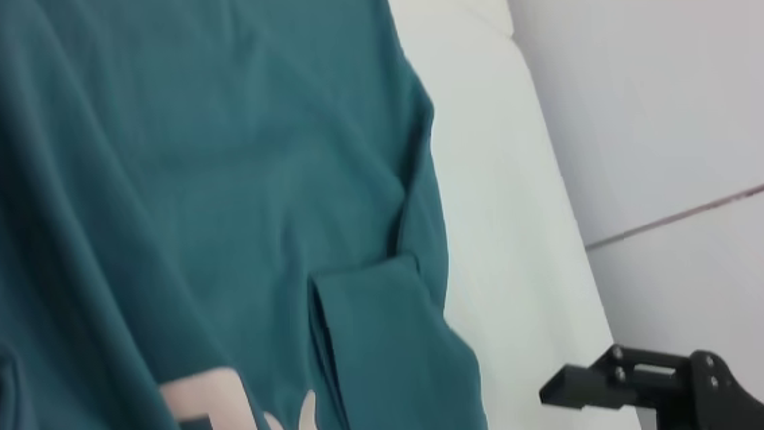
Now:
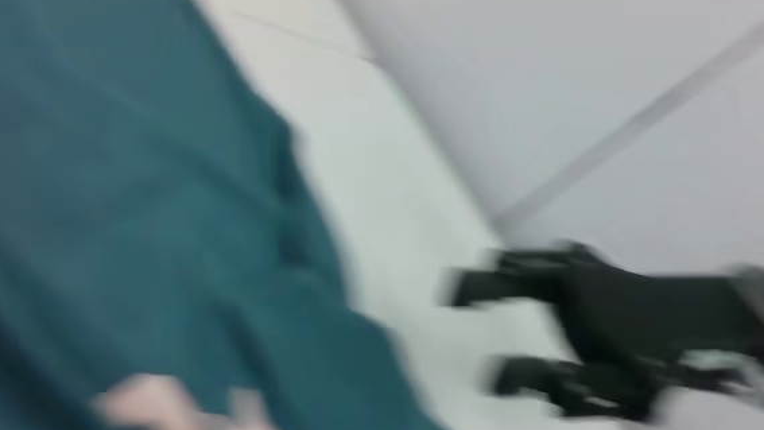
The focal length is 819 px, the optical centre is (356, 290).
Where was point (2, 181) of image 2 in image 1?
[118, 101]
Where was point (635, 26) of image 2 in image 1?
out of view
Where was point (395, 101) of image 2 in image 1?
[525, 88]
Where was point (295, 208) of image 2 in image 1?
[411, 193]
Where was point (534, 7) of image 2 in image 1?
[704, 25]
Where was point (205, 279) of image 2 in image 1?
[303, 257]
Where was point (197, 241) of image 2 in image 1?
[304, 211]
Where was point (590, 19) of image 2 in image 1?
[762, 55]
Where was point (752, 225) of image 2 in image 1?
out of view
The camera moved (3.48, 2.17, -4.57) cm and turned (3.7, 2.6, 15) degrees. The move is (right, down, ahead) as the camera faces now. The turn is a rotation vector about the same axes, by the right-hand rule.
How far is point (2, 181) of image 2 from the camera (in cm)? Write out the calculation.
Same point in image 1: (118, 101)
Lens distortion: small
With the camera's turn undone = (118, 101) rotated by (-3.7, -2.6, -15) degrees = (46, 226)
Shift in y = 226 − 181 = 45 px
Pixels from centre = 226 − 290 = -64 px
Depth = (focal length × move down − pixels from centre × move ahead) / shift = (819 × 2.17 − (-64) × (-4.57)) / 45 = (1777.23 − 292.48) / 45 = 1484.75 / 45 = 33.0 cm
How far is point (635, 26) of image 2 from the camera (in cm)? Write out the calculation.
Same point in image 1: out of view, so can't triangulate
Depth by eye ≈ 75.2 cm
